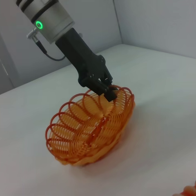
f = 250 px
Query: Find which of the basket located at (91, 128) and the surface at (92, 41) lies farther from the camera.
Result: The farther one is the surface at (92, 41).
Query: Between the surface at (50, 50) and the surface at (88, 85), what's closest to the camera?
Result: The surface at (88, 85) is closer.
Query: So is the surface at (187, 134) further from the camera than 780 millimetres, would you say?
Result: No.
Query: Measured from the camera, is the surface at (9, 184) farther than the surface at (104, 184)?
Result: Yes.
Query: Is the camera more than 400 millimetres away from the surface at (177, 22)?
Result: Yes.
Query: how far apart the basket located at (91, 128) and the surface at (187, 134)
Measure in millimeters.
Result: Somewhere around 160 millimetres.
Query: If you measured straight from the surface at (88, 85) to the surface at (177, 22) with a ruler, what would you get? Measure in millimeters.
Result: It's about 322 millimetres.
